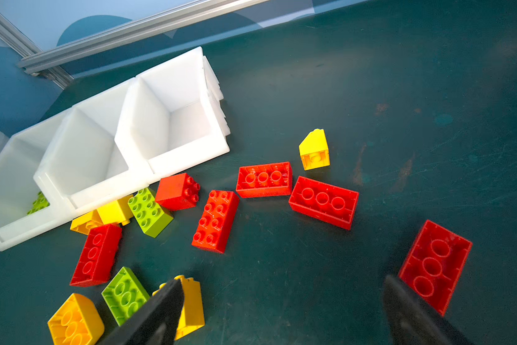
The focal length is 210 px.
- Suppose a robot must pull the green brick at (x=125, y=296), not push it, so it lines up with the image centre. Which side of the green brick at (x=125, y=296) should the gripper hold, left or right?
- right
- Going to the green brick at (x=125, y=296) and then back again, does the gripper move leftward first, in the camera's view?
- yes
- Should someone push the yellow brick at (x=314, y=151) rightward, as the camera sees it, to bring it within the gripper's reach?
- no
